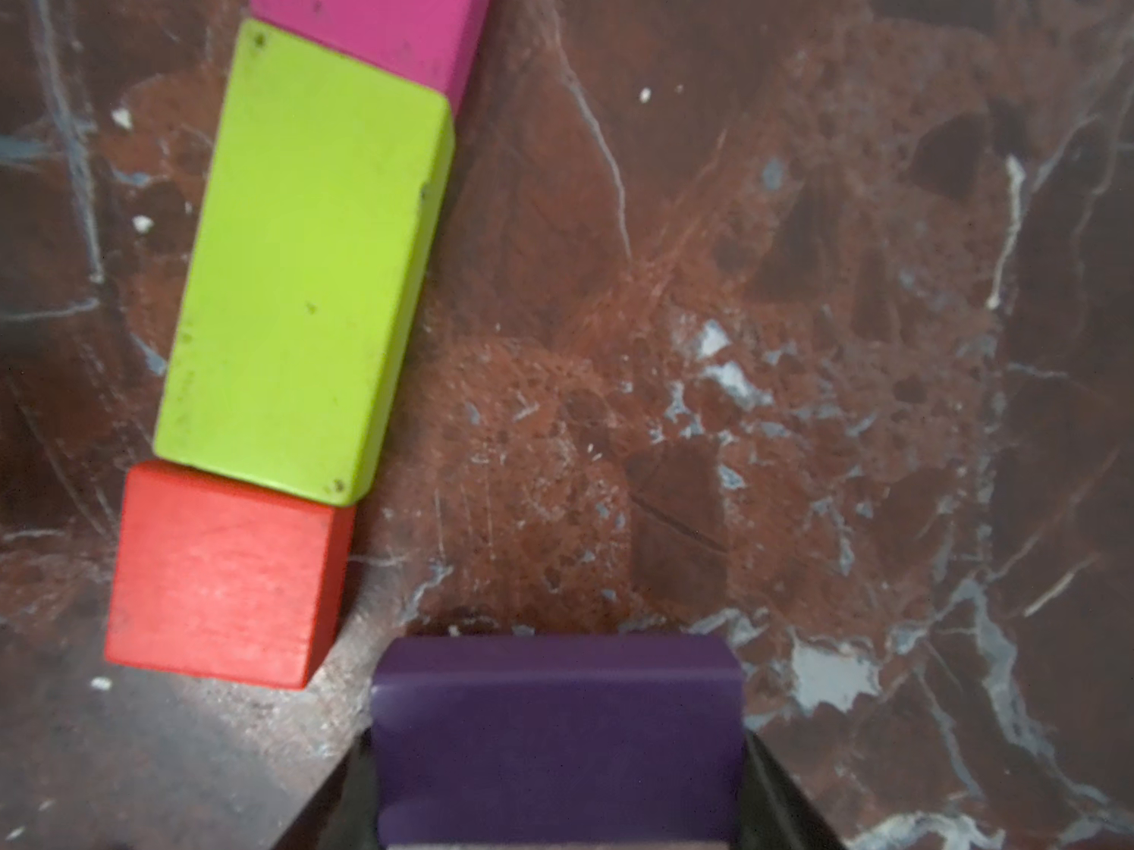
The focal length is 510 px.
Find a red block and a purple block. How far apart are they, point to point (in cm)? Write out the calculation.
Red block: pixel (234, 554), depth ≈ 7.9 cm
Purple block: pixel (579, 737), depth ≈ 8.3 cm
Difference across the image ≈ 6.0 cm
Depth difference = 8.3 − 7.9 = 0.4 cm
Distance = √(difference across the image² + depth difference²) = √(6.0² + 0.4²) = 6.0 cm
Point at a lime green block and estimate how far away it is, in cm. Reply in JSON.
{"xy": [336, 140], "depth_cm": 7.4}
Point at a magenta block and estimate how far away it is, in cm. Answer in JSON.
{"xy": [416, 39], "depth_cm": 7.3}
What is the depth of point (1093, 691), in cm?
11.6
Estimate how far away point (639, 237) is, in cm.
9.4
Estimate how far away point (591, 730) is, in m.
0.083
